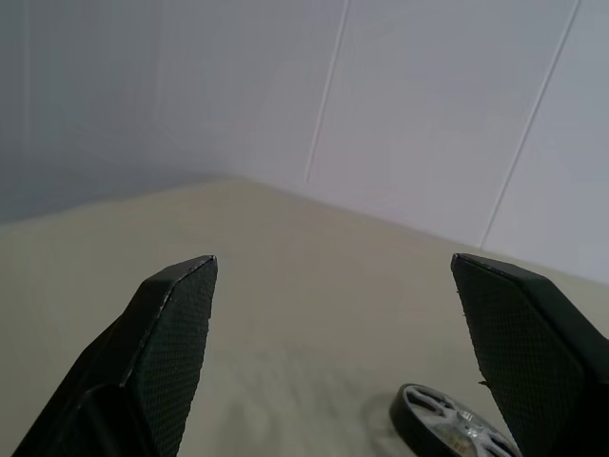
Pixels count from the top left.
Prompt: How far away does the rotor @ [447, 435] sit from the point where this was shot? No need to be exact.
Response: 8 inches

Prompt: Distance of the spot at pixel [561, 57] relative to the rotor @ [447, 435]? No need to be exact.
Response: 29 inches

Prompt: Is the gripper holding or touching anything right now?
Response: It isn't holding anything; the fingers are open with nothing gripped between them.

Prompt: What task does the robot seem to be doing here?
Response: Possibly approaching a round part to pick up

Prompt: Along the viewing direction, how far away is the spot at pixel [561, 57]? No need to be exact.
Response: 26 inches

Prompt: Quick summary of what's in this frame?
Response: Two dark gripper fingers are open above a plain beige surface, with a black-rimmed, silver-spoked wheel-like part near the right finger and pale panels behind.

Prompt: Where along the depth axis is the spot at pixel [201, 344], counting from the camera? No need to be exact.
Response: 4 inches

